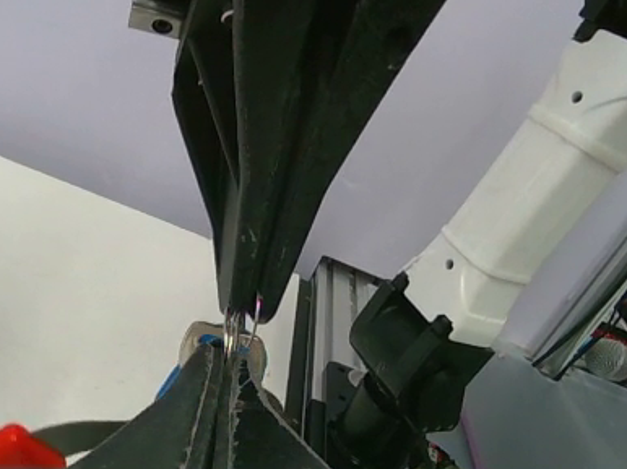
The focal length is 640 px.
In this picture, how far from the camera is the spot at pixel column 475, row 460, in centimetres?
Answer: I'd estimate 57.3 centimetres.
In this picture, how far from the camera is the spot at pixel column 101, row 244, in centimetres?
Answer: I'd estimate 61.2 centimetres.
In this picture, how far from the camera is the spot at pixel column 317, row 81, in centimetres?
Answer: I'd estimate 15.6 centimetres.
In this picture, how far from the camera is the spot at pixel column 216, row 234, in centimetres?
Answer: I'd estimate 18.5 centimetres.
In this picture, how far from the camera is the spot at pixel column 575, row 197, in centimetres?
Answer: I'd estimate 39.1 centimetres.
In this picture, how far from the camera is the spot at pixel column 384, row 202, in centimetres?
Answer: I'd estimate 74.2 centimetres.
